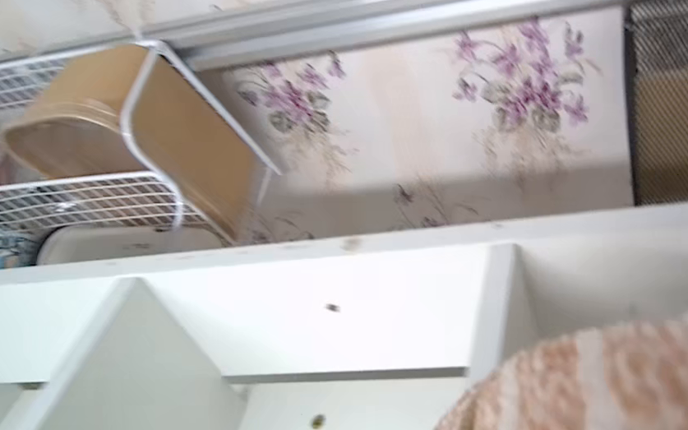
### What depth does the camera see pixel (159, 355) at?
Looks like 11.8 inches.

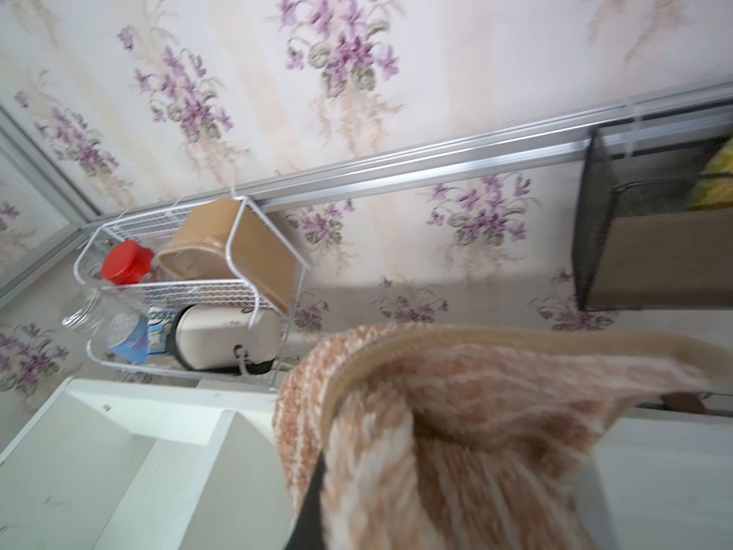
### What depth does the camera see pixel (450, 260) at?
Looks like 17.3 inches.

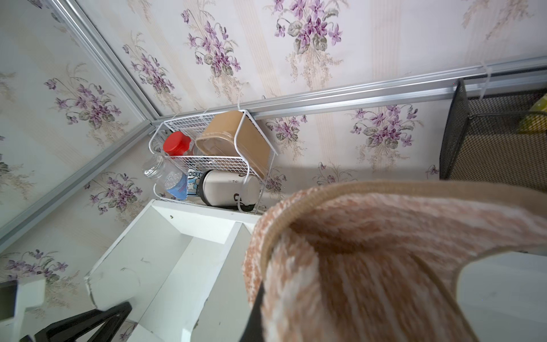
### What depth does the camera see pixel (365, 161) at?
Looks like 17.7 inches.

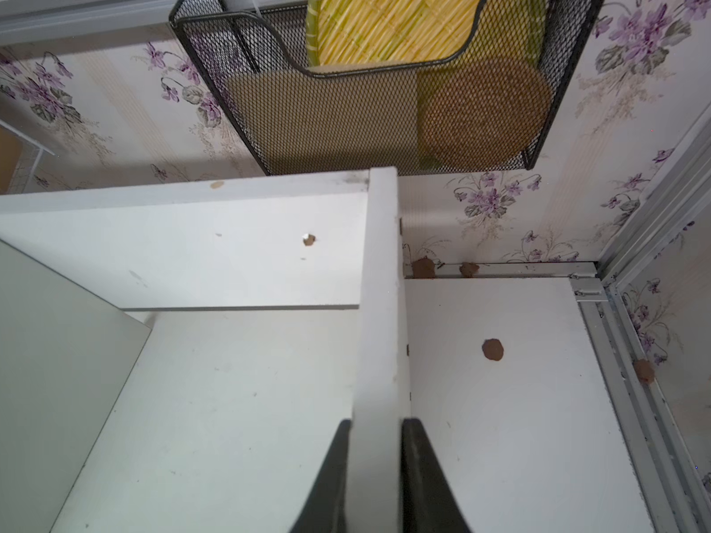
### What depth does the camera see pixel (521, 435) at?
Looks like 14.2 inches.

